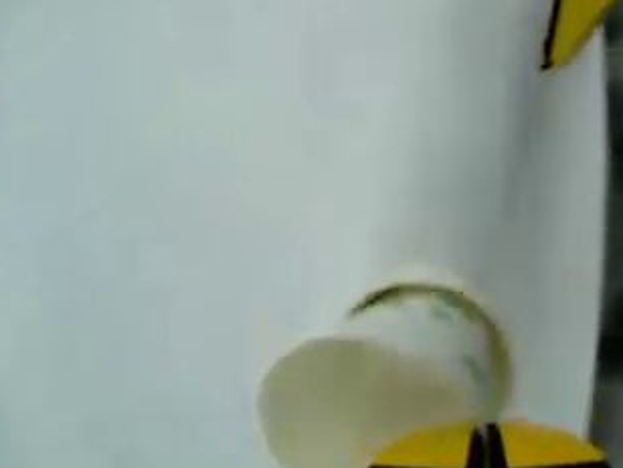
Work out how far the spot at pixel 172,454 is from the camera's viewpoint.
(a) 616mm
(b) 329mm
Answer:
(b)
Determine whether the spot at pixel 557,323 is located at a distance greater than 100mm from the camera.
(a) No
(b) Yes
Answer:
(b)
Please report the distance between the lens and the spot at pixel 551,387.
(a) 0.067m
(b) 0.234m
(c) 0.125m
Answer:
(b)
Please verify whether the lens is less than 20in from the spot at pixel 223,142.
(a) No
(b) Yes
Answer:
(b)
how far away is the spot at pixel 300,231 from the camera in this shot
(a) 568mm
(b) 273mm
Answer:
(b)
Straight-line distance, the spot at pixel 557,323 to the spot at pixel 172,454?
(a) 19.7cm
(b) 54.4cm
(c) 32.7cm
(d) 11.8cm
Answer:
(c)
